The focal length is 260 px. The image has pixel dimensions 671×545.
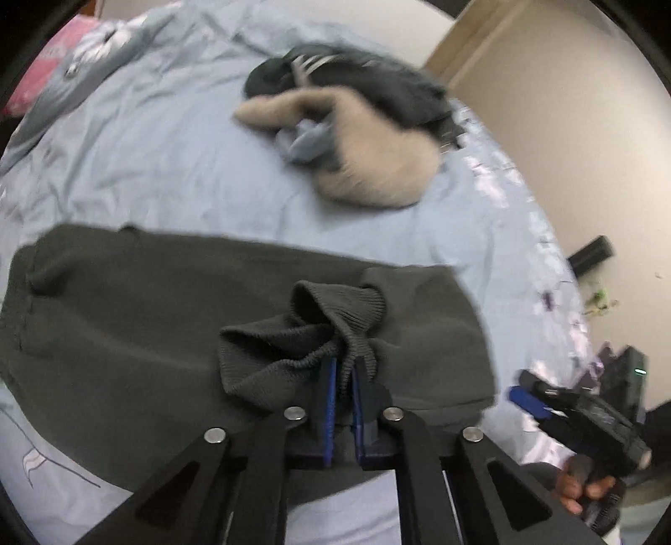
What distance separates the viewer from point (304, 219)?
0.884ft

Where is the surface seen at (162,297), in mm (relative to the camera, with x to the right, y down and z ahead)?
(-130, 3, 157)

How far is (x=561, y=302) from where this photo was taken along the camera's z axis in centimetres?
57.4

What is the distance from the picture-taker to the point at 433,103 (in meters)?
0.299

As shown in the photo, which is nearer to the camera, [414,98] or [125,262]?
[125,262]

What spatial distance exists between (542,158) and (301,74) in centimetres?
215.4

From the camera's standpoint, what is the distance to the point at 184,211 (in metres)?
0.220

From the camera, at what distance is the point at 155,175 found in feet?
0.710

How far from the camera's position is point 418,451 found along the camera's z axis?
6.4cm

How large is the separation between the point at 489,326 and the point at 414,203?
0.789ft

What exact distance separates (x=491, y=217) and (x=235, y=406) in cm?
62.6

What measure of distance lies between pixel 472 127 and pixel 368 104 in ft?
3.355

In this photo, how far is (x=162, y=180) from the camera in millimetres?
218

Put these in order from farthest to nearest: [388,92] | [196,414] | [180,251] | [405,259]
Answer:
[405,259], [388,92], [180,251], [196,414]

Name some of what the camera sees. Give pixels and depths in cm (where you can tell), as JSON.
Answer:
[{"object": "beige fuzzy garment", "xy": [377, 159], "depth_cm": 26.0}, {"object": "dark grey sweater", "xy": [167, 318], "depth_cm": 15.4}, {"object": "light blue bedspread", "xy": [159, 168], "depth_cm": 22.0}, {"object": "wall", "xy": [545, 125]}]

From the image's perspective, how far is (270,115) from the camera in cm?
26.8

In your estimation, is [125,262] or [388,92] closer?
[125,262]

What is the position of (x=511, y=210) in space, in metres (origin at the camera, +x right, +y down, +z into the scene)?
(0.512, -0.250, 0.617)
